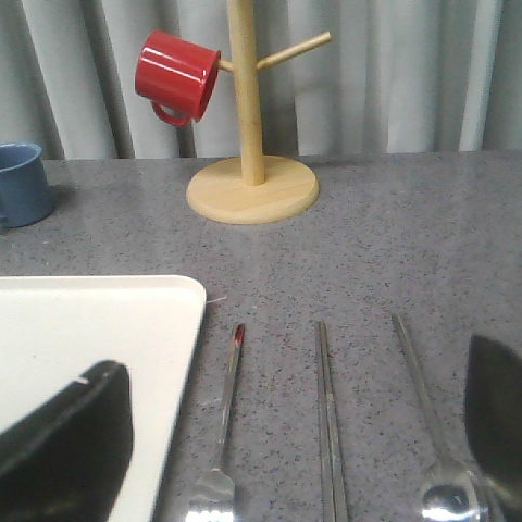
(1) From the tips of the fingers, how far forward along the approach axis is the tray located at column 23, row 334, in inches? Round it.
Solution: 11
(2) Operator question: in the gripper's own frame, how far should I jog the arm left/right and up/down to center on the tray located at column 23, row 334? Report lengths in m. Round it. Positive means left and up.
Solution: 0.21, -0.14
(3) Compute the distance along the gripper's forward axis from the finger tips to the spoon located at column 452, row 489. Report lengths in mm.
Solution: 138
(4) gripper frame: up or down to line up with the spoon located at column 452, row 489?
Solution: down
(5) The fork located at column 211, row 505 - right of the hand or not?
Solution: No.
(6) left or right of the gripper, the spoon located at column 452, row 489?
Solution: right
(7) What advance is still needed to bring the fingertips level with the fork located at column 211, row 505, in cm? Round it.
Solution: 13
